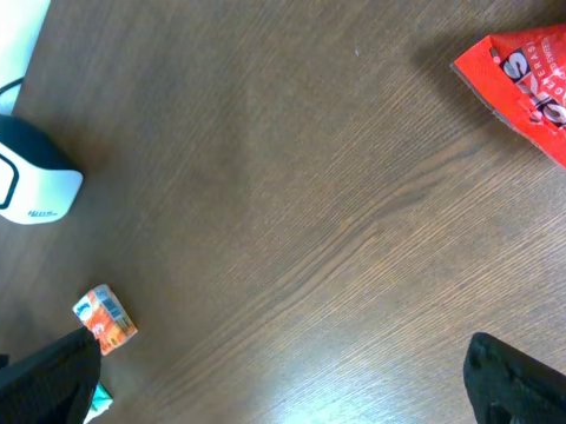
Between saying the orange box at (99, 311) is on the photo's right and saying it is on the photo's left, which is accurate, the second or the first?

the second

To set a cup down right next to the red snack bag at (563, 77), which side of the image should it go on, right or left?

right

